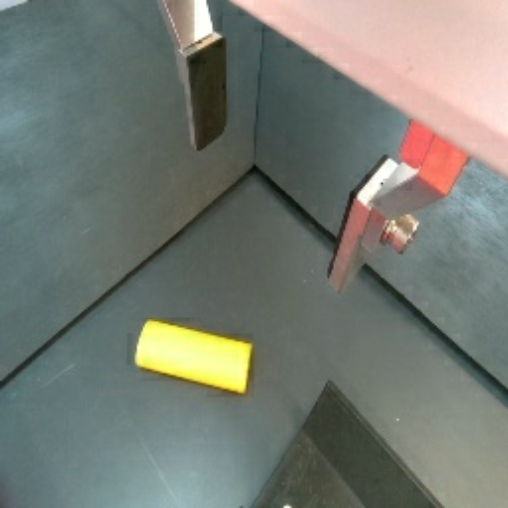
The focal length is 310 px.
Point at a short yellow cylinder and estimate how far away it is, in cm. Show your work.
Pixel: (195, 358)
Edges: (137, 341), (249, 369)
Size in pixels = √((249 - 137)² + (369 - 341)²) = 115 px
Real size ≈ 10.2 cm
Depth = focal length × real size / size in pixels = 310 × 10.2 / 115 = 27.5 cm
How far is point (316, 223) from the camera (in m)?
0.375
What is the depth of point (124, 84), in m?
0.320
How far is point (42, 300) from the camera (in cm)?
29.1
